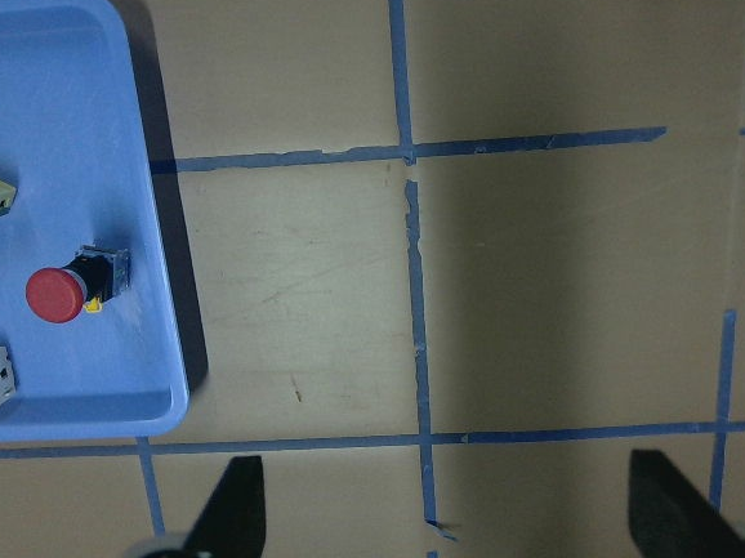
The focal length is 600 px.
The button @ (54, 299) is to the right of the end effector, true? No.
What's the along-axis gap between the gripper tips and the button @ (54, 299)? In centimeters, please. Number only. 23.2
